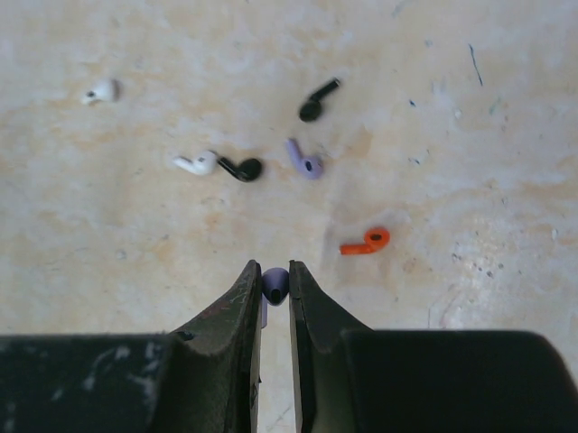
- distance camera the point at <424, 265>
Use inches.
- 8.3 inches
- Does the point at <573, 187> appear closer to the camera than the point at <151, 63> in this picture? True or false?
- true
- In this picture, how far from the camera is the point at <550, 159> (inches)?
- 7.5 inches
